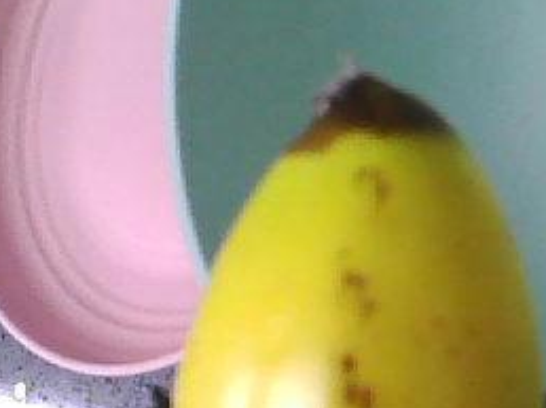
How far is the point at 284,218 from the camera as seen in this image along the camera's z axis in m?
0.102

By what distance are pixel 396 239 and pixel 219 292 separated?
0.062 ft

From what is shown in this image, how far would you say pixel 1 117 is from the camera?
39.6 cm

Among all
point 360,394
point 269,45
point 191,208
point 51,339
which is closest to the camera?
point 360,394

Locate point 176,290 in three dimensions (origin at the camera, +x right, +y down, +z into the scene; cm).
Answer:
(-3.0, 2.7, 32.5)

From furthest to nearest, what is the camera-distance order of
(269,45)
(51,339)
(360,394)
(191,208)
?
(51,339), (269,45), (191,208), (360,394)

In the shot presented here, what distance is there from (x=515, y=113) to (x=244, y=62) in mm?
67

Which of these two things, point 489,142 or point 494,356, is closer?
point 494,356

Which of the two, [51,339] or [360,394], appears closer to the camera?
[360,394]

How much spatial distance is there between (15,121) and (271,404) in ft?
1.052

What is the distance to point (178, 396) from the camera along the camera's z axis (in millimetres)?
104

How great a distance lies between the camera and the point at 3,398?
0.385 m

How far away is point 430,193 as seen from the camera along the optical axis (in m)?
0.103

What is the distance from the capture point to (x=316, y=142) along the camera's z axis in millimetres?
108

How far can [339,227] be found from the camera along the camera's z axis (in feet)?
0.327

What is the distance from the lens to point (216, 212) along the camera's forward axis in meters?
0.203

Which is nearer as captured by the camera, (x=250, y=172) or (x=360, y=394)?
(x=360, y=394)

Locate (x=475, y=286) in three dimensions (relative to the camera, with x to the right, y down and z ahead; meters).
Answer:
(0.019, 0.008, 0.097)

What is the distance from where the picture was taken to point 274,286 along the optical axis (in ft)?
0.323

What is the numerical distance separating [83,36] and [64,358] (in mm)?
131

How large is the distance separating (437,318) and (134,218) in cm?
26.3

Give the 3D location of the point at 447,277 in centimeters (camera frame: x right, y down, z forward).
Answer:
(1.6, 0.7, 9.7)

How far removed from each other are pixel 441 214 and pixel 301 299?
0.055ft
